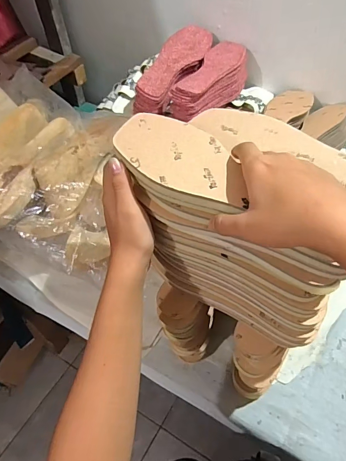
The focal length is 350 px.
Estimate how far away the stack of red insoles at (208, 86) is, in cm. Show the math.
Edges: (174, 118), (245, 48)
Physical size ~ 22.7 cm
Apparent size = sqrt((245 - 174)**2 + (118 - 48)**2) = 100 px
Distance from the camera = focal length * physical size / apparent size = 350 * 22.7 / 100 = 79.5 cm
